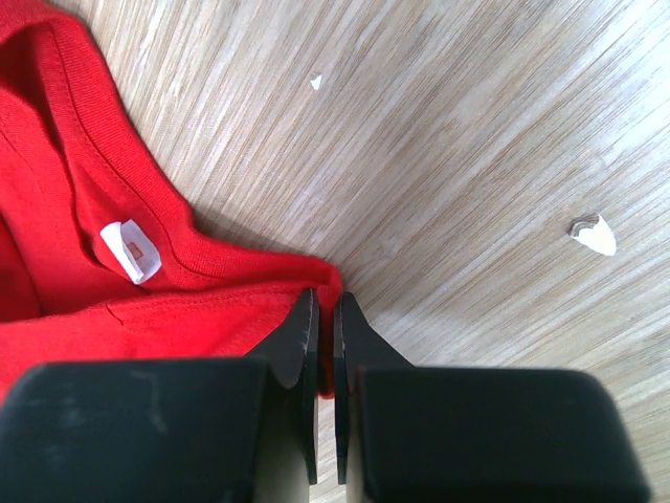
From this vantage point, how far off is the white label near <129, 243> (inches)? about 6.4 inches
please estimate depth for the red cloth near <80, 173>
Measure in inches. about 6.5 inches
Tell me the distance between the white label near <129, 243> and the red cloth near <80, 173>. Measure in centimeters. about 3.6 centimeters
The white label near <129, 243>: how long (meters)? about 0.025 meters
